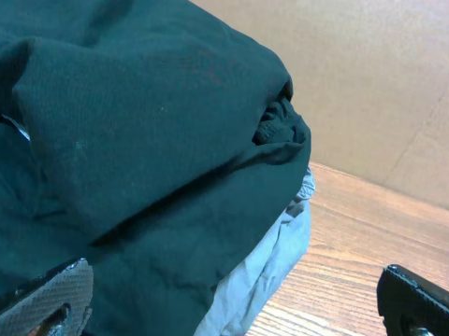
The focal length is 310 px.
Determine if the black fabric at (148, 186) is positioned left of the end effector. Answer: Yes
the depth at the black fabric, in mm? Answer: Approx. 144 millimetres
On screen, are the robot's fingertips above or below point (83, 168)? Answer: Below
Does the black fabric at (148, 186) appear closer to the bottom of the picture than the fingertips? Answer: No
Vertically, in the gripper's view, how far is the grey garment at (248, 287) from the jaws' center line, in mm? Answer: 94 millimetres down
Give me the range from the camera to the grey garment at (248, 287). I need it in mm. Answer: Approx. 210 millimetres
